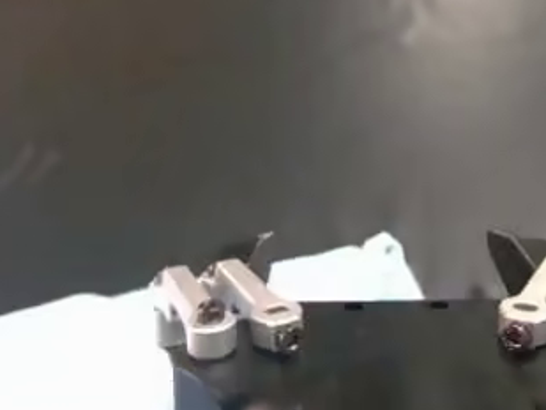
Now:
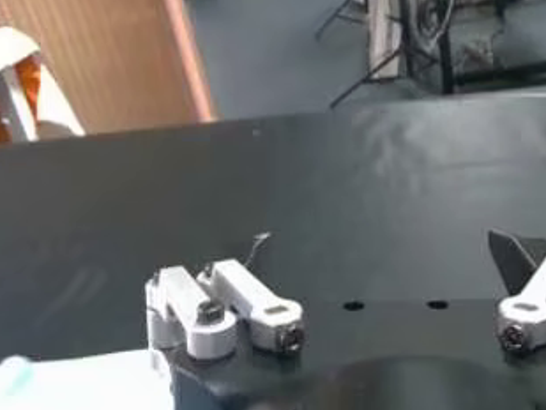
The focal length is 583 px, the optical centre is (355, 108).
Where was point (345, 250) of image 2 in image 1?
[368, 141]
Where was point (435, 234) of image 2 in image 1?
[486, 128]
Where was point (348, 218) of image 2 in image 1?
[371, 100]
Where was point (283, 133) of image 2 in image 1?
out of view
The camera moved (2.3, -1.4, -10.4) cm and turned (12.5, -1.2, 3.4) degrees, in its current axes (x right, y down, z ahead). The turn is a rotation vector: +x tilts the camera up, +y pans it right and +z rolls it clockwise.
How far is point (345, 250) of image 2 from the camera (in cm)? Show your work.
Match in image 1: (368, 141)
Lens distortion: small
With the camera's turn undone = (368, 141) rotated by (-12.5, 1.2, -3.4) degrees = (387, 271)
Shift in x = 387 - 345 = 42 px
Pixels from centre = 387 - 355 = 32 px
Depth = (focal length × move right - pixels from centre × move ahead) / shift = (583 × 2.3 - 32 × (-10.4)) / 42 = (1340.9 - (-332.8)) / 42 = 1673.7 / 42 = 39.9 cm
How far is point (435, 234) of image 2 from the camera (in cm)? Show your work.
Match in image 1: (486, 128)
Lens distortion: small
With the camera's turn undone = (486, 128) rotated by (-12.5, 1.2, -3.4) degrees = (508, 250)
Shift in x = 508 - 435 = 73 px
Pixels from centre = 508 - 355 = 153 px
Depth = (focal length × move right - pixels from centre × move ahead) / shift = (583 × 2.3 - 153 × (-10.4)) / 73 = (1340.9 - (-1591.2)) / 73 = 2932.1 / 73 = 40.2 cm
